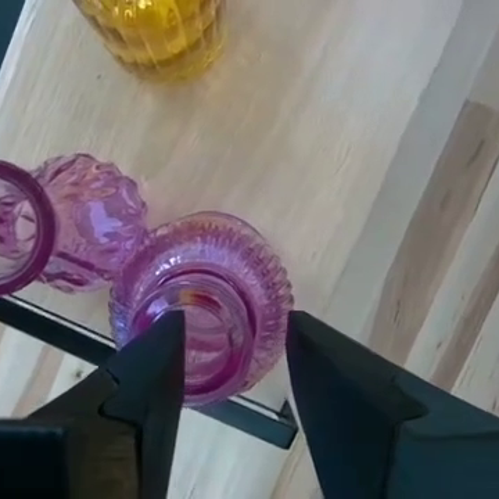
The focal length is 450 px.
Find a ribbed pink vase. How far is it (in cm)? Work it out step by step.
Position in the image: (46, 226)
Edge pixels: (31, 171), (38, 280)
Size in pixels = √((38 − 31)² + (280 − 171)²) = 109 px
Real size ≈ 3.0 cm
Depth = focal length × real size / size in pixels = 450 × 3.0 / 109 = 12.4 cm
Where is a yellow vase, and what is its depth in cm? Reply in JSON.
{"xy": [162, 33], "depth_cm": 16.9}
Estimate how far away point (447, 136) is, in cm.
35.8
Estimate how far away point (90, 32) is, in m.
0.23
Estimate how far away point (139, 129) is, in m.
0.23
